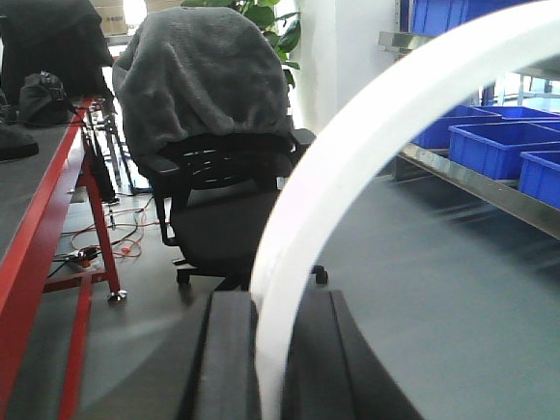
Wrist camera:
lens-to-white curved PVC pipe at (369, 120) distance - 0.08m
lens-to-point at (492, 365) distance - 1.57m
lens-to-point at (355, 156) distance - 0.08m
